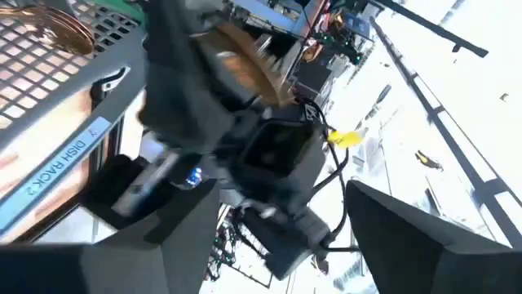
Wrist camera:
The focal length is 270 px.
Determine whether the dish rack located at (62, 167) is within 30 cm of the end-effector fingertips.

Yes

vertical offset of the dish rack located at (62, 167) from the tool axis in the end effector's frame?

2.9 cm down

